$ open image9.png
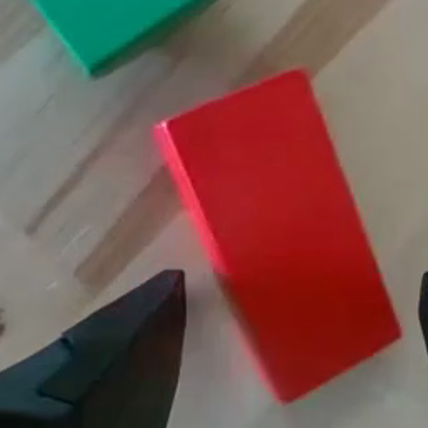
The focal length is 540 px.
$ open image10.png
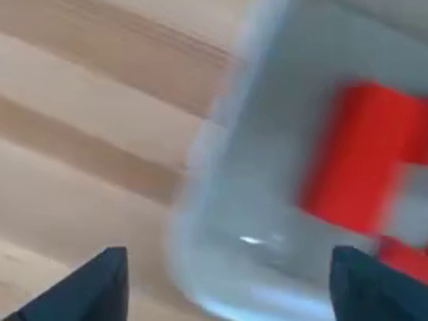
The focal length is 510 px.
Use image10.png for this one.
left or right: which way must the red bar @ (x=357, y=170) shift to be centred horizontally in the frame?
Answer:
left
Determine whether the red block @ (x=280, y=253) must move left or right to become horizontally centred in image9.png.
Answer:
left
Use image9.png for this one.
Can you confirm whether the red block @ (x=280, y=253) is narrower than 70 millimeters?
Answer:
yep
